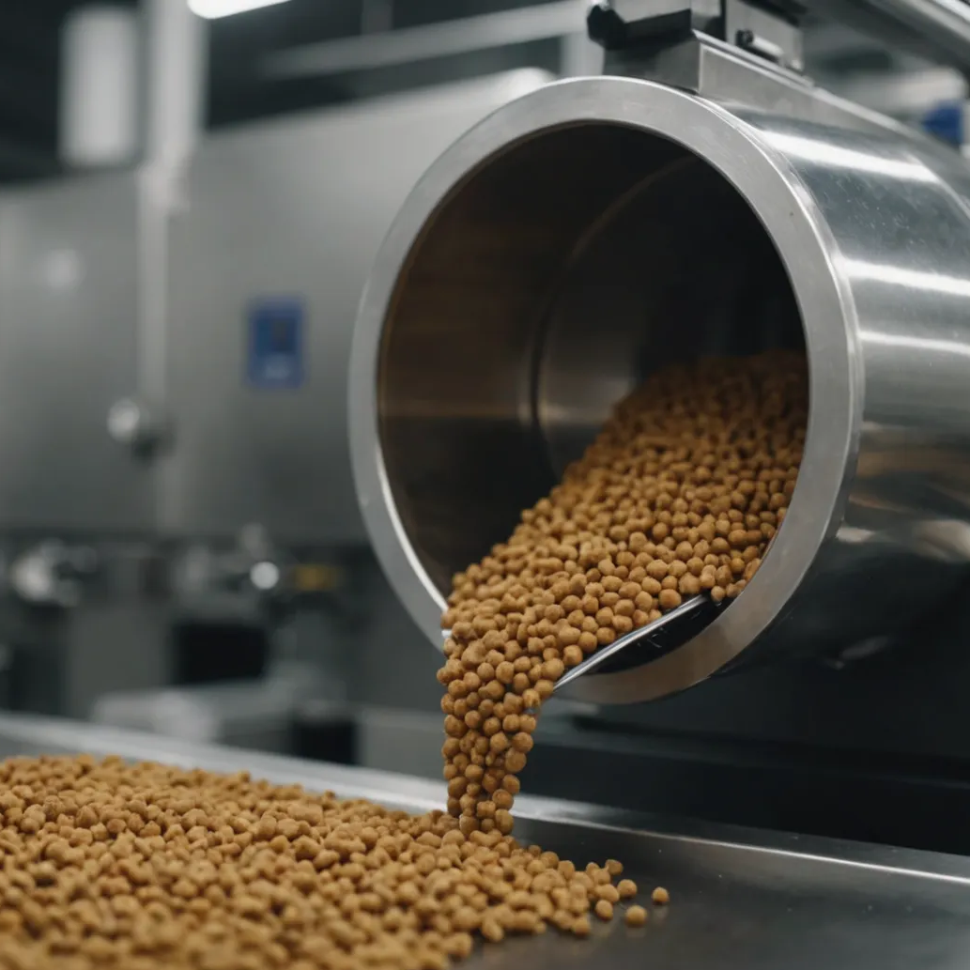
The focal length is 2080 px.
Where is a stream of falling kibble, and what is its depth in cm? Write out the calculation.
Location: (614, 553)
Endpoints: (446, 779), (791, 352)
Size in the image = √((791 − 446)² + (779 − 352)²) = 549 px
Actual size ≈ 25.0 cm
Distance = focal length × actual size / size in the image = 2080 × 25.0 / 549 = 94.7 cm
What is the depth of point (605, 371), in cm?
110.1
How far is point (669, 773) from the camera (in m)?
1.011
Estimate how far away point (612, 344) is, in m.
1.099
